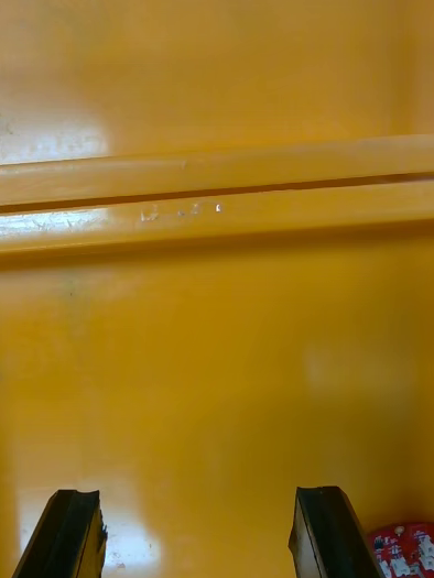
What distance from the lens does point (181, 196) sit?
16.9 centimetres

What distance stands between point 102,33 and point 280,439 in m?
0.239

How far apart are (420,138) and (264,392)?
0.150m

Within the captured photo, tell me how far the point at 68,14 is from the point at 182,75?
63 millimetres

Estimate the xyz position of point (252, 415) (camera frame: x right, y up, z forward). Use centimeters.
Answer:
(2.1, -7.3, 24.9)

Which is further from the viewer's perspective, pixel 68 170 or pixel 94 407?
pixel 94 407

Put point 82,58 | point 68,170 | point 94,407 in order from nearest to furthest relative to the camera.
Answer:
point 68,170 < point 82,58 < point 94,407

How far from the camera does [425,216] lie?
17.7 centimetres

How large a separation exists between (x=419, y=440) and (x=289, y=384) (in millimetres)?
89

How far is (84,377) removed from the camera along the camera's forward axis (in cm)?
23.8

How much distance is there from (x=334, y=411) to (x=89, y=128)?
20.7cm

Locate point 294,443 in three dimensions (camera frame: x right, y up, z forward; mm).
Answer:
(46, -91, 253)

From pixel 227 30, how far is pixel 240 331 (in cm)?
15.7

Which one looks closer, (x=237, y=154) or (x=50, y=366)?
(x=237, y=154)

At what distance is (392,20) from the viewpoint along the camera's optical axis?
0.747 ft

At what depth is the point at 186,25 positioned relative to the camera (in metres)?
0.220

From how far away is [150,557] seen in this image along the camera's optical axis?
25.5 centimetres

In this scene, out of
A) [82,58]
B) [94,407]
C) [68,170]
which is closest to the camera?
[68,170]

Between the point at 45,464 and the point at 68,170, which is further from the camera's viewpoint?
the point at 45,464

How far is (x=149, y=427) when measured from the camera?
244 millimetres

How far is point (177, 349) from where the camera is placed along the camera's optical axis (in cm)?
24.0

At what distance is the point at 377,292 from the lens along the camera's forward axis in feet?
0.805

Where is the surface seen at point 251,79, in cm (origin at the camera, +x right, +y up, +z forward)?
(1.8, 10.8, 22.6)
